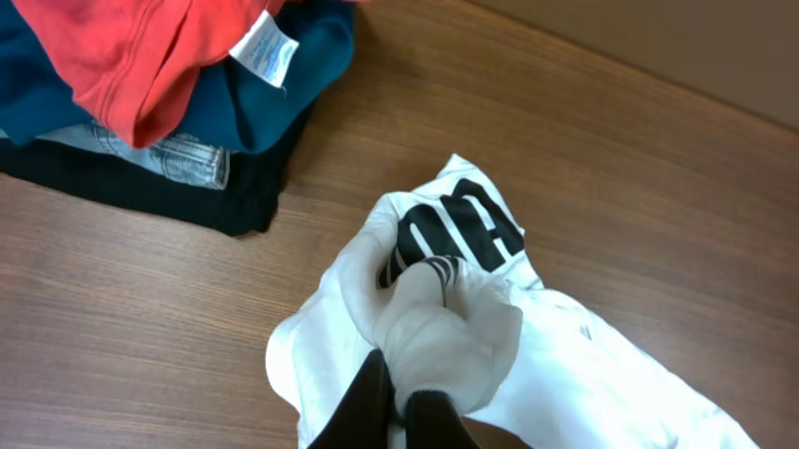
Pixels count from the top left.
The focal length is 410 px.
Answer: to be horizontally centred in the photo, the label moves right.
With the label as the reference, the garment at (x=95, y=176) lies to the left in the picture.
In image terms, the vertical direction the label must move to reach the garment at (x=95, y=176) is down.
